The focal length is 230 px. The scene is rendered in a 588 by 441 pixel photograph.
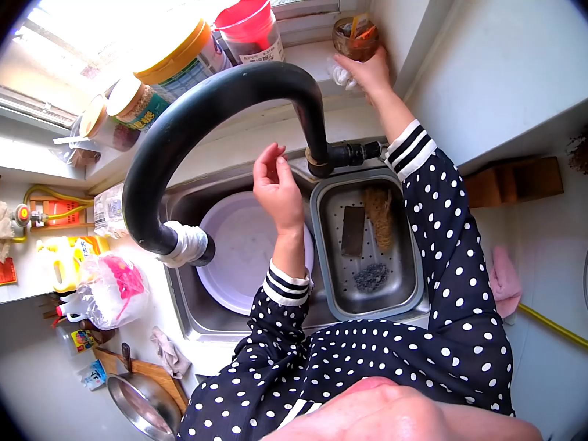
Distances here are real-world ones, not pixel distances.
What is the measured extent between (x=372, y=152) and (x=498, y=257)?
1.237ft

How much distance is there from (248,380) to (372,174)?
0.444m

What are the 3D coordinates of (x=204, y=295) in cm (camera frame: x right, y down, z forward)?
(-26.3, 21.5, 59.6)

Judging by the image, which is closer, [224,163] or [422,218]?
[422,218]

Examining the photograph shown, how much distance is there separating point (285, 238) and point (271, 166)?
0.346 feet

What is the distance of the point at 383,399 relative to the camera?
0.063 meters

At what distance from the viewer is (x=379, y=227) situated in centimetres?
49.5

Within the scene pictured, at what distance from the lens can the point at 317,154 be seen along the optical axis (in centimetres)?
34.1

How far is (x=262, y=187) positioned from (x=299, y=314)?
206 millimetres

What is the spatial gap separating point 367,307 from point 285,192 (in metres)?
0.395

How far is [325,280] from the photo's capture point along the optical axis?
0.469 meters

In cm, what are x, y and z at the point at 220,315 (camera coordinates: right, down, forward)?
(-21.0, 26.7, 57.4)

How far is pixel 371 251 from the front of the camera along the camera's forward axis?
0.542 meters

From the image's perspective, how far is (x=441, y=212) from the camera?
8.59 inches

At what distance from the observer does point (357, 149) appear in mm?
386

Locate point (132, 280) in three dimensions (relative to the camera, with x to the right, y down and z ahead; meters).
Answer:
(-0.390, 0.140, 0.426)

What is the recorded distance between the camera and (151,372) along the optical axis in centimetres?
46.1

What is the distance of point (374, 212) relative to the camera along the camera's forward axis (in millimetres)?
505

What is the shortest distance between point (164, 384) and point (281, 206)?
0.641 m
